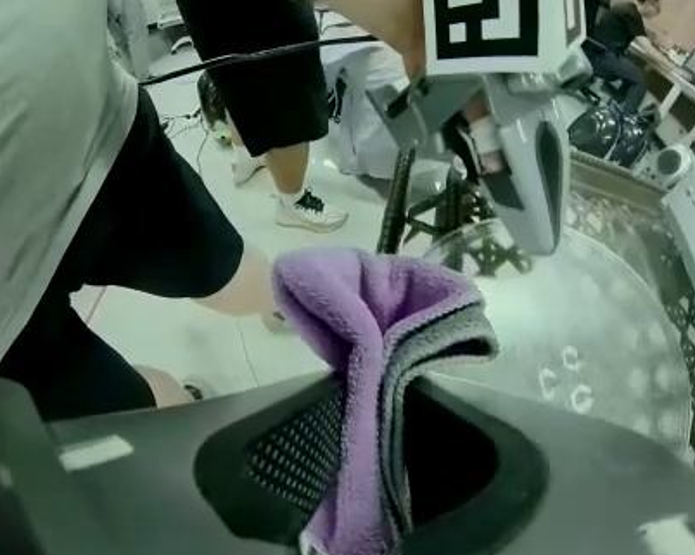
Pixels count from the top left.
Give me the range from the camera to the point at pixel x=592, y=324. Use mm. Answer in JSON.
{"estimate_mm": 154}

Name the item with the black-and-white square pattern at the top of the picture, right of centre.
a fiducial marker

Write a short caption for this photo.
Purple and grey towel in a gripper

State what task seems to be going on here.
gripping a folded towel

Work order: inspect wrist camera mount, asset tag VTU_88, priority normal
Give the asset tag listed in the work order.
VTU_88

